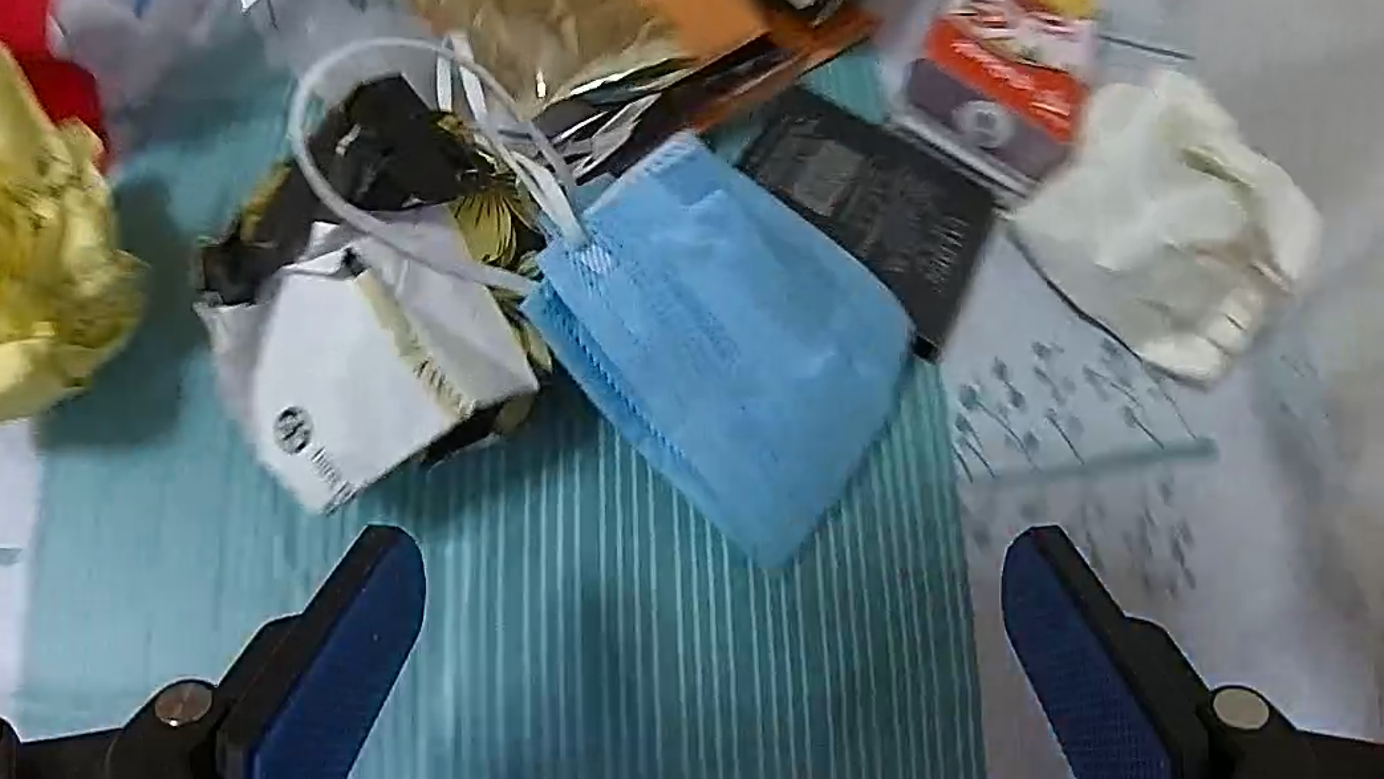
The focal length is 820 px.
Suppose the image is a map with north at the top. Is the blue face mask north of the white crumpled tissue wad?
no

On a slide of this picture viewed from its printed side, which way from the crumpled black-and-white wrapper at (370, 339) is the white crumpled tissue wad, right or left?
right

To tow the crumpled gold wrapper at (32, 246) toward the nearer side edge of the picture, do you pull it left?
yes

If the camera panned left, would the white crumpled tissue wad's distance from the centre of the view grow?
yes

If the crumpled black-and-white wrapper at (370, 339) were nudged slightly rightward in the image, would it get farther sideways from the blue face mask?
no

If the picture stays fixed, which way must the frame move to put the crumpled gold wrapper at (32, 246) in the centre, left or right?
left

